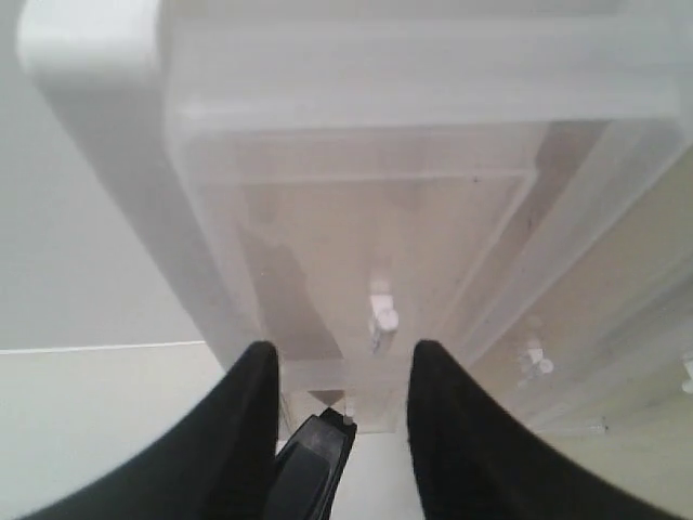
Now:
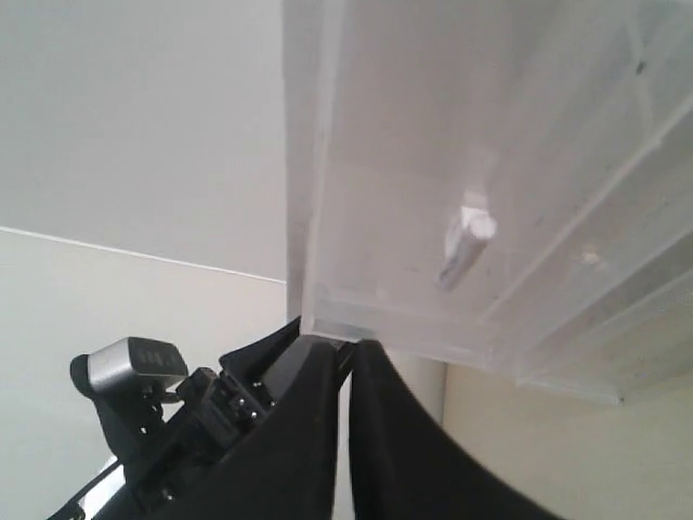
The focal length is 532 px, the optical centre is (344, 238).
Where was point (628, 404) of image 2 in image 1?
[613, 433]
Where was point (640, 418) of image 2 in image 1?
[626, 446]
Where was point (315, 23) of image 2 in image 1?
[206, 269]
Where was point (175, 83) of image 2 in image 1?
[103, 190]
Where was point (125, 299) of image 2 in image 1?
[102, 396]
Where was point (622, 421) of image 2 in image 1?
[610, 448]
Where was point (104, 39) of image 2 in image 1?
[19, 166]
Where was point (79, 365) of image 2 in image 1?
out of view
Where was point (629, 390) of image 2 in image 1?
[610, 418]
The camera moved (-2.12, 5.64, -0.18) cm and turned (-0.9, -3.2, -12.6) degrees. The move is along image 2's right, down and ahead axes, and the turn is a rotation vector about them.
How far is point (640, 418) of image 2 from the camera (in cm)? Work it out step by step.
In image 1: (626, 446)
Lens distortion: small
Without the rotation = (626, 446) rotated by (0.9, 3.2, 12.6) degrees = (610, 503)
Disparity in y = 503 − 418 = 85 px
Pixels from centre = 503 − 238 = 265 px
Depth = (focal length × move down − pixels from centre × move ahead) ÷ disparity = (532 × 5.64 − 265 × (-0.18)) ÷ 85 = (3000.48 − (-47.7)) ÷ 85 = 3048.18 ÷ 85 = 35.9 cm
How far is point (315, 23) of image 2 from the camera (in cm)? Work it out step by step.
In image 1: (206, 269)
Lens distortion: small
Without the rotation = (206, 269) rotated by (0.9, 3.2, 12.6) degrees = (235, 233)
Disparity in y = 233 − 23 = 210 px
Pixels from centre = 233 − 238 = -5 px
Depth = (focal length × move down − pixels from centre × move ahead) ÷ disparity = (532 × 5.64 − (-5) × (-0.18)) ÷ 210 = (3000.48 − 0.9) ÷ 210 = 2999.58 ÷ 210 = 14.3 cm
